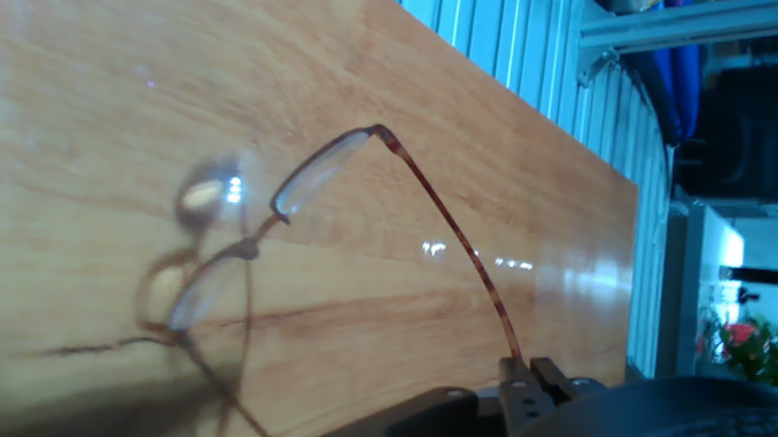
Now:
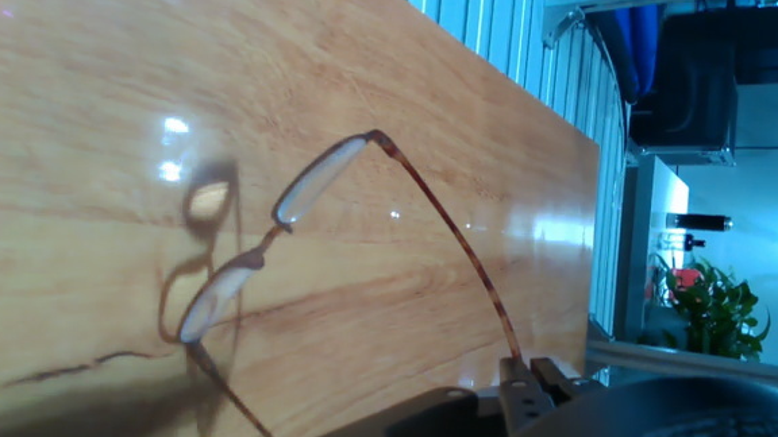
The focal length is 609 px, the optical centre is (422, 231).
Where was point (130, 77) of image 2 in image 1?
[167, 85]
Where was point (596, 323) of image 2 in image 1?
[635, 366]
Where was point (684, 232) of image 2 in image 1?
[737, 285]
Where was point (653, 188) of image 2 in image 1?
[703, 239]
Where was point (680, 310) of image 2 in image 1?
[733, 366]
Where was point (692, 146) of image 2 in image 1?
[746, 198]
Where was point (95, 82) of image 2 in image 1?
[135, 87]
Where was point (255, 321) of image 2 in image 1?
[274, 323]
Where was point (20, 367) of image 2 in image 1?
[48, 340]
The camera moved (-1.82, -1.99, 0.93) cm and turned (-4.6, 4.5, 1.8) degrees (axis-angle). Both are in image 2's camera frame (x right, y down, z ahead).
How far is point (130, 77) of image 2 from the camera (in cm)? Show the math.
In image 1: (167, 85)
Lens distortion: small
Corrected for the turn = (167, 85) rotated by (4.6, -4.5, -1.8) degrees = (96, 35)
Parallax in y = 35 - 77 = -42 px
Pixels from centre = 35 - 231 = -196 px
Depth = (focal length × move down - pixels from centre × move ahead) / parallax = (609 × (-1.99) - (-196) × 0.93) / (-42) = (-1211.91 - (-182.28)) / (-42) = -1029.63 / (-42) = 24.5 cm
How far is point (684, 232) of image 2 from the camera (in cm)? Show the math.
In image 1: (737, 285)
Lens distortion: small
Corrected for the turn = (737, 285) rotated by (4.6, -4.5, -1.8) degrees = (678, 226)
Parallax in x = 678 - 684 = -6 px, too small to triangulate
Depth by eye ≈ 235.0 cm
